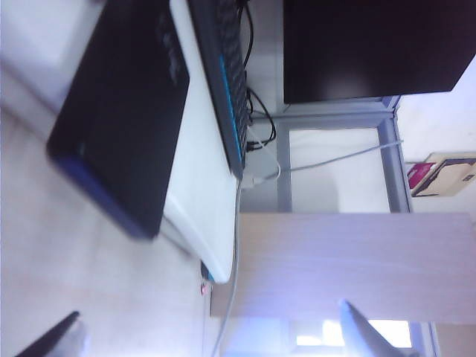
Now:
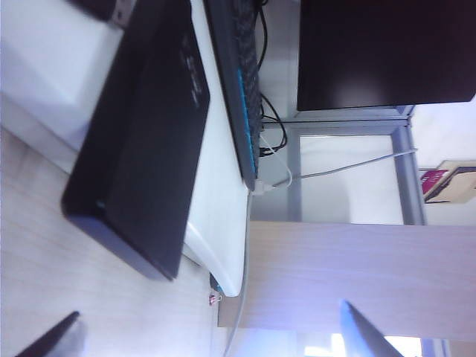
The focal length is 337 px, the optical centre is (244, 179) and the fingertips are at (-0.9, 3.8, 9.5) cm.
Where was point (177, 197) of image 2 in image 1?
[156, 163]
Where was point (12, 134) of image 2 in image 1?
[5, 108]
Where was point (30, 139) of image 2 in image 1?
[20, 108]
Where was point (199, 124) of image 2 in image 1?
[178, 100]
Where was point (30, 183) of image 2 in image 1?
[21, 154]
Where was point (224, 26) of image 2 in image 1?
[205, 14]
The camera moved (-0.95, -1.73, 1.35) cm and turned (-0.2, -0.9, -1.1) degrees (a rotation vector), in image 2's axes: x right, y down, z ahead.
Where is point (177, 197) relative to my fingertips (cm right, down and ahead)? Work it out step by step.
In image 1: (156, 163)
Lens distortion: small
Without the rotation = (156, 163) rotated by (0.2, 0.9, 1.1) degrees = (162, 160)
Disparity in y = 160 − 197 = -37 px
Pixels from centre = 160 − 179 = -19 px
Depth = (focal length × move down − pixels from centre × move ahead) / disparity = (337 × (-1.73) − (-19) × 1.35) / (-37) = (-583.01 − (-25.65)) / (-37) = -557.36 / (-37) = 15.1 cm
Right of the camera = (x − centre x) × depth / focal length = (177 − 244) × 15.1 / 337 = -3.0 cm
Down from the camera = (y − centre y) × depth / focal length = (197 − 179) × 15.1 / 337 = 0.8 cm
Offset = (right, down, depth) − fingertips = (-3.0, 0.8, 15.1) − (-0.9, 3.8, 9.5) = (-2.1, -3.0, 5.6) cm
Between the fingers? no
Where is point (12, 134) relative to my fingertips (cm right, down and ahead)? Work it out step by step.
In image 1: (5, 108)
Lens distortion: small
Without the rotation = (5, 108) rotated by (0.2, 0.9, 1.1) degrees = (14, 103)
Disparity in y = 103 − 134 = -31 px
Pixels from centre = 103 − 179 = -76 px
Depth = (focal length × move down − pixels from centre × move ahead) / disparity = (337 × (-1.73) − (-76) × 1.35) / (-31) = (-583.01 − (-102.6)) / (-31) = -480.41 / (-31) = 15.5 cm
Right of the camera = (x − centre x) × depth / focal length = (12 − 244) × 15.5 / 337 = -10.7 cm
Down from the camera = (y − centre y) × depth / focal length = (134 − 179) × 15.5 / 337 = -2.1 cm
Offset = (right, down, depth) − fingertips = (-10.7, -2.1, 15.5) − (-0.9, 3.8, 9.5) = (-9.8, -5.9, 6.0) cm
Between the fingers? no
